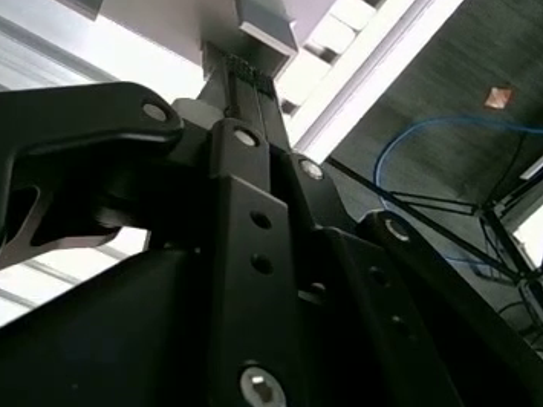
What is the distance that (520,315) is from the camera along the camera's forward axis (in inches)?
70.22

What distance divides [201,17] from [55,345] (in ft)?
0.909

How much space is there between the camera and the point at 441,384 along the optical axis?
0.276 ft

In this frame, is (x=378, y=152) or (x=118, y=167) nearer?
(x=118, y=167)

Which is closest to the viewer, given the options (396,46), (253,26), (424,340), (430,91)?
(424,340)

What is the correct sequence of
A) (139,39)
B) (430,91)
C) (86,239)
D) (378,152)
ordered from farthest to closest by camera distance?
(378,152), (430,91), (139,39), (86,239)

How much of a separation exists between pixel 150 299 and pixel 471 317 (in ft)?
0.191

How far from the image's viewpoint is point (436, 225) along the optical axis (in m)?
1.285

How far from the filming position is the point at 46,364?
0.064 m

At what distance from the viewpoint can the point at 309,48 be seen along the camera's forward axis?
346 mm

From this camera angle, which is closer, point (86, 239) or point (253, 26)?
point (86, 239)

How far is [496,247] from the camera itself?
4.409 ft

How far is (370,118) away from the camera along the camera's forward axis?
1.380 m

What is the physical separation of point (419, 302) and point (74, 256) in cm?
35.1

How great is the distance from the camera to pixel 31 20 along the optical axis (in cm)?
31.3

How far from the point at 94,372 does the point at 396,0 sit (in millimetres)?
309

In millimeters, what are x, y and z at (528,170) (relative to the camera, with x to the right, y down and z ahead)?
(475, -65, 1201)

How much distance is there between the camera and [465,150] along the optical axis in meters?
1.461

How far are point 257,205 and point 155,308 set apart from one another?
1.11 inches

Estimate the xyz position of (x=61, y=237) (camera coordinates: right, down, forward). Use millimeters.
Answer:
(-38, 6, 107)

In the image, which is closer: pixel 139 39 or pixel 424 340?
pixel 424 340

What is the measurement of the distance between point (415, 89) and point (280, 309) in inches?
52.19

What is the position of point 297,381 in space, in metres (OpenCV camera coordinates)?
(0.003, 0.020, 0.073)
